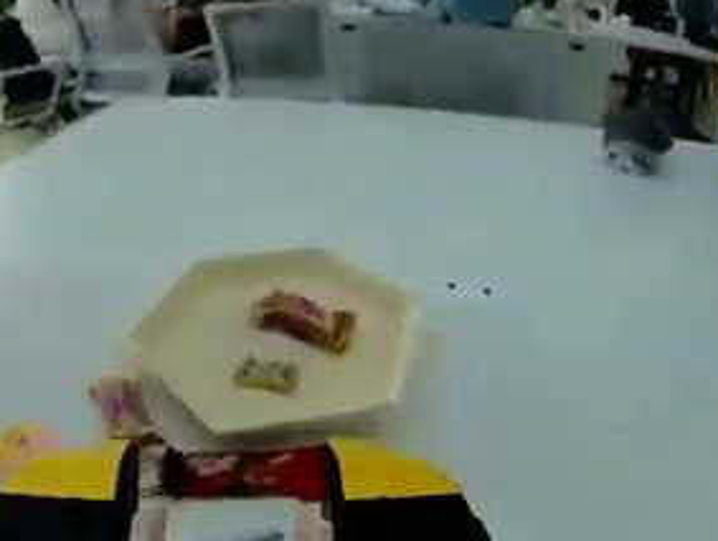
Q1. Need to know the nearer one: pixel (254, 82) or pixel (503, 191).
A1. pixel (503, 191)

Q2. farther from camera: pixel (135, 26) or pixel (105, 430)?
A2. pixel (135, 26)

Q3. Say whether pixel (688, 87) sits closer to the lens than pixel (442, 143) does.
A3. No.

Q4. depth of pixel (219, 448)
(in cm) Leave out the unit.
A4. 32.3

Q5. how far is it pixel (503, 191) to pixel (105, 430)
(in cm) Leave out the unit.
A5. 55.0

